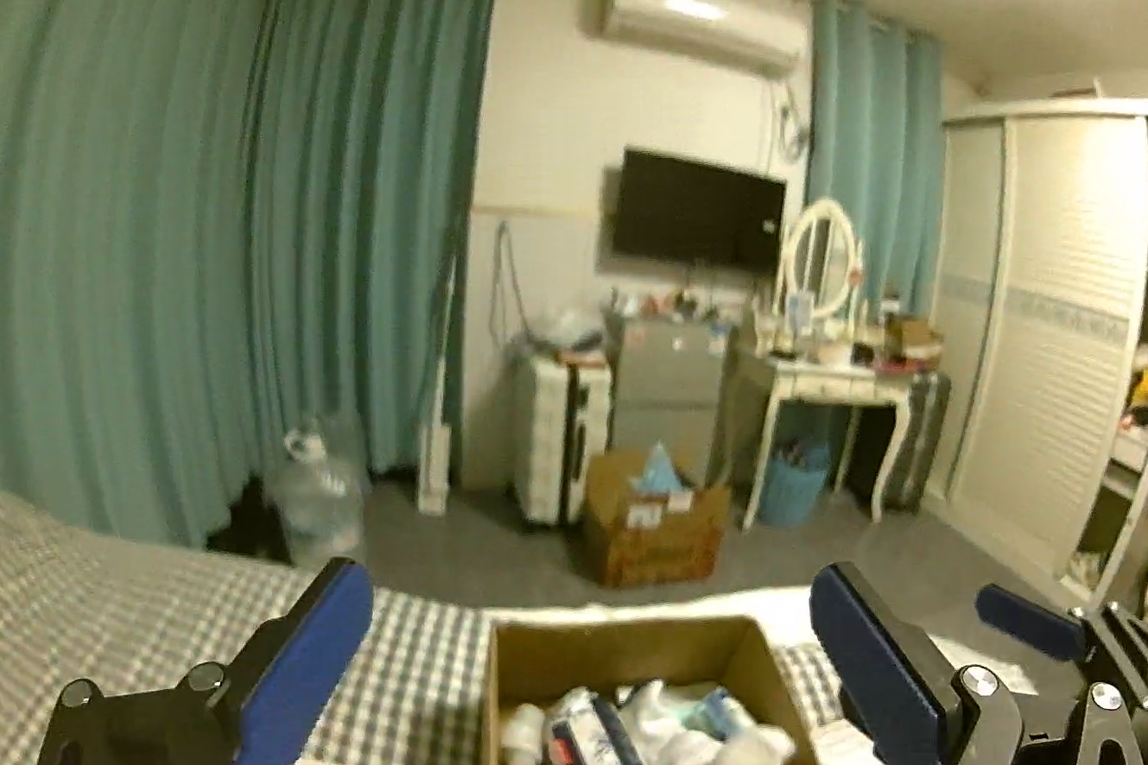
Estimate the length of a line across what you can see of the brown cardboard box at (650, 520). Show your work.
Physical size ≈ 46.4 cm
Endpoints: (584, 515), (724, 527)
Size in pixels = sqrt((724 - 584)^2 + (527 - 515)^2) = 141 px
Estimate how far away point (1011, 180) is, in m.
1.674
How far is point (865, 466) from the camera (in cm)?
228.8
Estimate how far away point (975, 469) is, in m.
2.005
